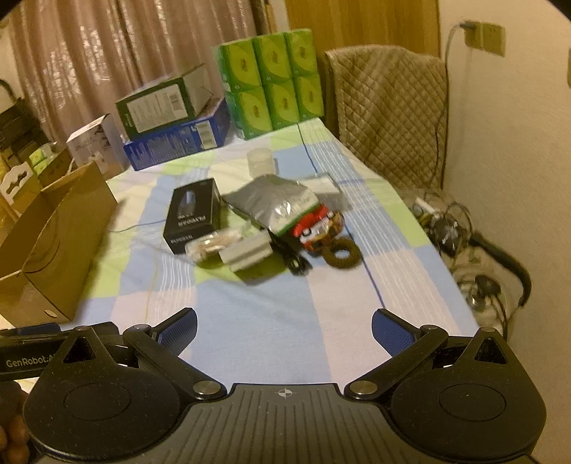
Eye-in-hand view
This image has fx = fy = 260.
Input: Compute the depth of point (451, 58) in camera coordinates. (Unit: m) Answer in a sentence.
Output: From the lens, point (451, 58) is about 0.564 metres away.
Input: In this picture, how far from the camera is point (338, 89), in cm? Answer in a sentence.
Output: The z-distance from the camera to point (338, 89) is 66.0 centimetres.
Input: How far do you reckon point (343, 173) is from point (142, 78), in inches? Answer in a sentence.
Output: Point (343, 173) and point (142, 78) sit about 59.7 inches from each other.
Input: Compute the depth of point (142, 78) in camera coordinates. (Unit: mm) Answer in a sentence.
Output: From the viewpoint of this photo, point (142, 78) is 1215 millimetres away.
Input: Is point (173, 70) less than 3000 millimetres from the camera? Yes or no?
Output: yes
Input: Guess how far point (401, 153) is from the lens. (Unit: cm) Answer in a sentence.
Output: The z-distance from the camera to point (401, 153) is 80.6 centimetres.
